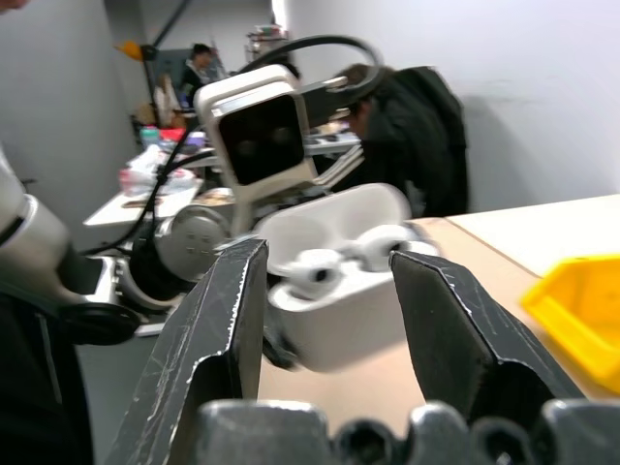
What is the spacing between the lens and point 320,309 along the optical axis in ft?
0.368

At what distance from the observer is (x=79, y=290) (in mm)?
313

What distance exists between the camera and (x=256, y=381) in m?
0.070

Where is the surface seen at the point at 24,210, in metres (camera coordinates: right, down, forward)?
(-0.201, -0.015, 0.269)

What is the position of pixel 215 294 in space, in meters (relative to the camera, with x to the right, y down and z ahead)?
(-0.016, 0.011, 0.067)

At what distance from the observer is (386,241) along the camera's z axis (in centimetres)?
14.0

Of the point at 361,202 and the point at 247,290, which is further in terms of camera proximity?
the point at 361,202

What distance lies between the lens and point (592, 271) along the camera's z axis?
1.207 ft

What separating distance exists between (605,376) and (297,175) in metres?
0.287

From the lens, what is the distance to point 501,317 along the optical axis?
0.214 ft

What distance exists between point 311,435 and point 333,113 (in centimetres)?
17.1

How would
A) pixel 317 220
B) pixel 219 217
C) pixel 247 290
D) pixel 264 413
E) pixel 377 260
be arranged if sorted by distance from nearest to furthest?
pixel 264 413, pixel 247 290, pixel 377 260, pixel 317 220, pixel 219 217

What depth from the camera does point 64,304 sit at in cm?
30.5

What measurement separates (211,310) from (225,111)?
11.9 centimetres

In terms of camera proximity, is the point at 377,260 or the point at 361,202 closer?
the point at 377,260

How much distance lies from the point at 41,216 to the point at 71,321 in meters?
0.090

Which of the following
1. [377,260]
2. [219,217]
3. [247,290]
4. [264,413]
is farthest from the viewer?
[219,217]

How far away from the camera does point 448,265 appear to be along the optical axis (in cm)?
8.0

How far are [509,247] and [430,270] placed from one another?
594 millimetres

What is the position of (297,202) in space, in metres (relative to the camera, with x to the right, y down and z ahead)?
(-0.004, -0.014, 0.194)

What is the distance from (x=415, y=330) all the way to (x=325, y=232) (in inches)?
3.53

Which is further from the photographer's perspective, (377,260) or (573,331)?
(573,331)

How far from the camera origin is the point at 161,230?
0.281 metres
